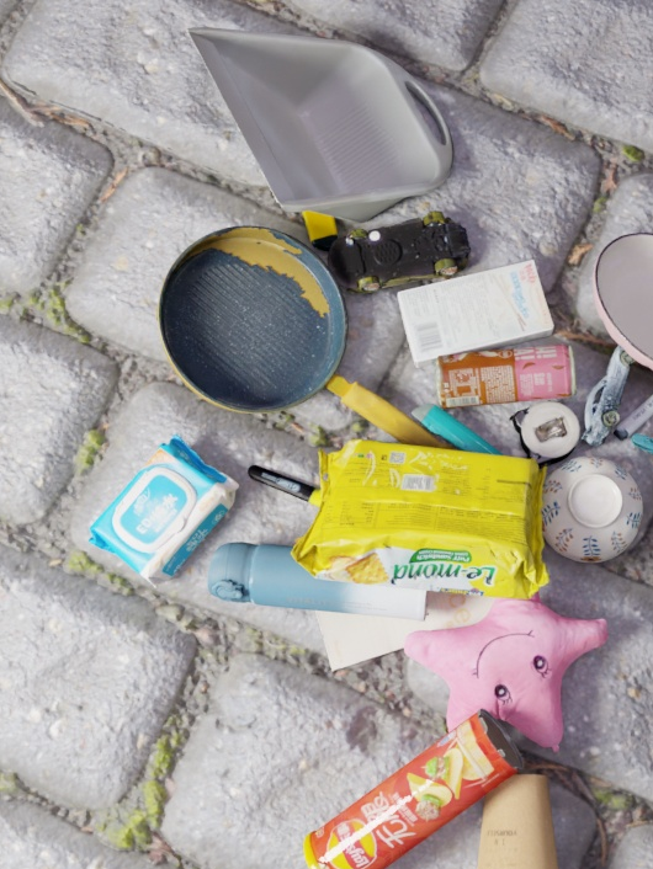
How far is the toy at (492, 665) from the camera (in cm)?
112.7
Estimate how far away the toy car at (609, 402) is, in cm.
120.7
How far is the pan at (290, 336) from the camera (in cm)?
118.9
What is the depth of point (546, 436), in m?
1.19
